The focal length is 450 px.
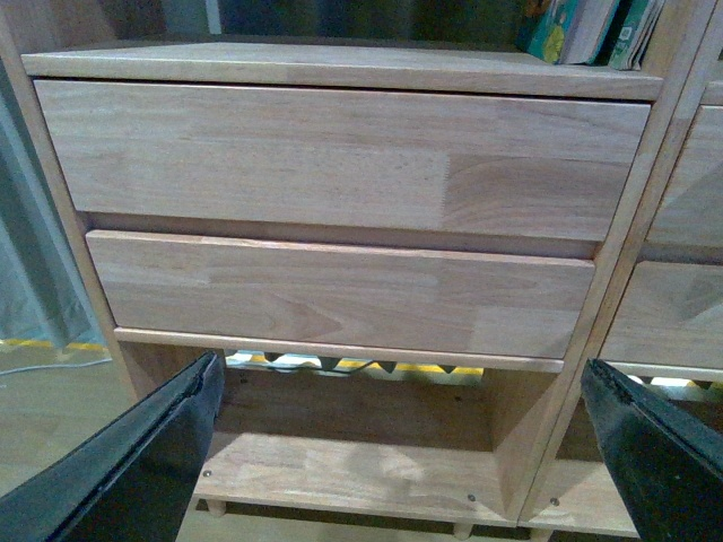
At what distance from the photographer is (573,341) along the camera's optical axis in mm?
519

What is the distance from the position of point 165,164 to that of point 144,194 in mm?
47

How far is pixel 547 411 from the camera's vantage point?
589 mm

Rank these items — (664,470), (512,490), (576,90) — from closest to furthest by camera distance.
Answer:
(664,470), (576,90), (512,490)

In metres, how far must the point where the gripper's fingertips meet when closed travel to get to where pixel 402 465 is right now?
0.77

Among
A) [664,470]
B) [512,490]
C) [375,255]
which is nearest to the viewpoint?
[664,470]

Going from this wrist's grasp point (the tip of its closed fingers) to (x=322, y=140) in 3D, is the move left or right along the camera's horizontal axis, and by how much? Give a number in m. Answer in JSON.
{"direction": "left", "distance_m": 0.045}

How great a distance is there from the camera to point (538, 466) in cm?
64.5

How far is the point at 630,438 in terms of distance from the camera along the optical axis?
0.08 metres

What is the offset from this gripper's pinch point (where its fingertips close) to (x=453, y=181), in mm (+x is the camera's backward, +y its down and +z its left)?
(-325, -112, -78)

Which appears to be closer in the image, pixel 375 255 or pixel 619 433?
pixel 619 433

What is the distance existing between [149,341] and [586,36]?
23.46 inches

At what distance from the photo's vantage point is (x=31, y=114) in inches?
16.96

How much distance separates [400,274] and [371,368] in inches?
22.53

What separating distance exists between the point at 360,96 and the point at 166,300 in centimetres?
33.3

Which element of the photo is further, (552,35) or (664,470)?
(552,35)

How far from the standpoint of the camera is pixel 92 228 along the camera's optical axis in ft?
1.66

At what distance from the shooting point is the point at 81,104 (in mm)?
420

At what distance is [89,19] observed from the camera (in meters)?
0.49

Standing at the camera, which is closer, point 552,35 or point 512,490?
point 552,35

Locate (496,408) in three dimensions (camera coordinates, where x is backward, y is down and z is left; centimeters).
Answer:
(-81.4, 23.7, -24.5)

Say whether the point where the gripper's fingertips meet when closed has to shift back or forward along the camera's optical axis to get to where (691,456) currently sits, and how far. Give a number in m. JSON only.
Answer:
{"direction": "back", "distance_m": 0.031}

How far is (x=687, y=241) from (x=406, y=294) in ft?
0.94

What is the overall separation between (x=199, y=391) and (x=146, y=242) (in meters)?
0.46

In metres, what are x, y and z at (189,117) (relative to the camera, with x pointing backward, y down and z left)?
(-0.416, -0.148, 0.159)

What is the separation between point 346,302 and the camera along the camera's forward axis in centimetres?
51.3

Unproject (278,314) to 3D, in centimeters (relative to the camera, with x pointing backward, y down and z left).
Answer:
(-53.3, 4.4, 9.8)
